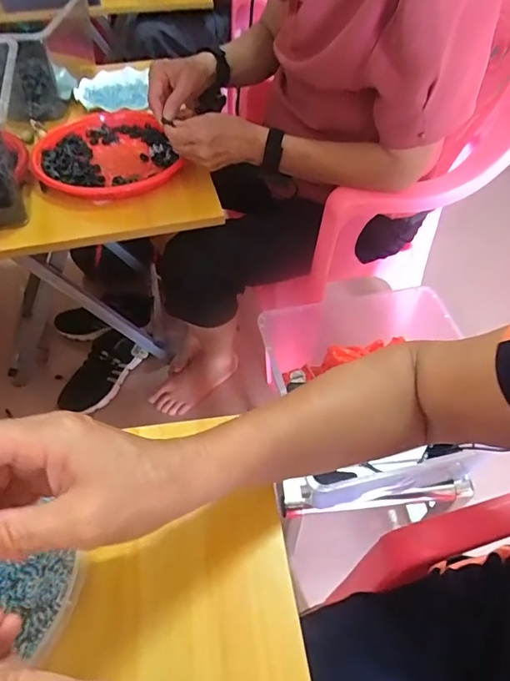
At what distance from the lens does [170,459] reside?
25.8 cm

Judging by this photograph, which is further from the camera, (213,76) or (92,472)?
(213,76)

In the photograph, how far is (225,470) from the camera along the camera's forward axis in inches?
10.79

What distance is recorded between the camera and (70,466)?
0.758ft

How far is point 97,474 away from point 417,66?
27.35 inches

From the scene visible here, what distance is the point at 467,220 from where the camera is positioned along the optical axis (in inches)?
58.12

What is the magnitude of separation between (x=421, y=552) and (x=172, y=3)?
5.089ft

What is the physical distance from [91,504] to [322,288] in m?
0.638

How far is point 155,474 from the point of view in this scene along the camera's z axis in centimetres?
24.9

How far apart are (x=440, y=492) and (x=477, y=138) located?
0.595 m

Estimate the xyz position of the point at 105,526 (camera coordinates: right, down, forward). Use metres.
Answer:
(-0.073, 0.090, 0.230)

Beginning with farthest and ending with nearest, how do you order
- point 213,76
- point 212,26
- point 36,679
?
point 212,26 → point 213,76 → point 36,679

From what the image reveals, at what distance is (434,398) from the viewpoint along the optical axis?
348mm

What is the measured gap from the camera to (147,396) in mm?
1067

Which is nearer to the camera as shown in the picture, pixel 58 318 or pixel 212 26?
pixel 58 318

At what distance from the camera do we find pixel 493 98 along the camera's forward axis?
2.616 feet

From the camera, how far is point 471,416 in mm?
330

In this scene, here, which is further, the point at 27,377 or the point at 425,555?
the point at 27,377

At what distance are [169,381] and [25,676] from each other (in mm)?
838

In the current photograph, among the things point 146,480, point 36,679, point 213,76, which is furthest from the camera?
point 213,76

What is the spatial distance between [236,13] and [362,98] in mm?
1051

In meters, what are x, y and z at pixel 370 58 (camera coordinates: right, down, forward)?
(0.152, -0.371, 0.621)

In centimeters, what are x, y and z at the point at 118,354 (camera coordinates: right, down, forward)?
(-31.7, 3.2, 109.6)
